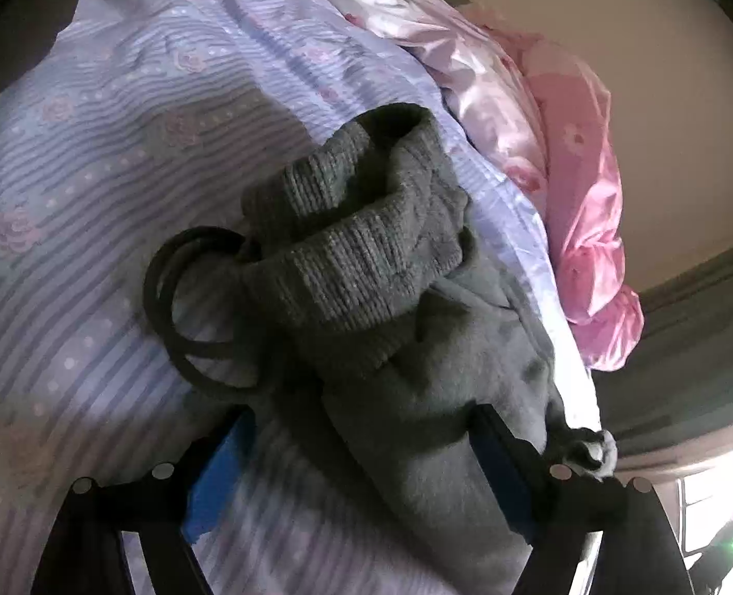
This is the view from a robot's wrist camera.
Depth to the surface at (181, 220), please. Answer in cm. 10.8 cm
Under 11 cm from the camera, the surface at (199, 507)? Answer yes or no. Yes
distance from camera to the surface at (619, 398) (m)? 1.322 m
